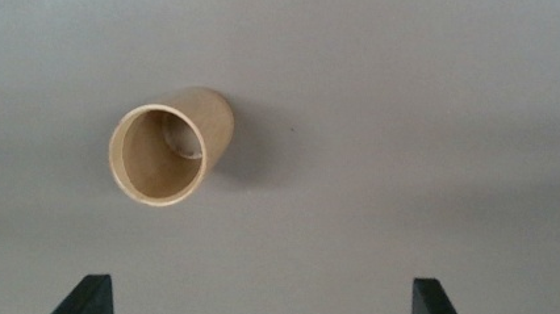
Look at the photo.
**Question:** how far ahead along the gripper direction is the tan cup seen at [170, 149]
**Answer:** approx. 34.1 centimeters

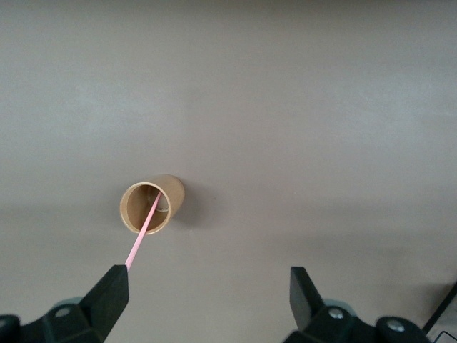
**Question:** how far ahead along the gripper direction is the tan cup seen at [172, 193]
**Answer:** approx. 29.3 centimeters

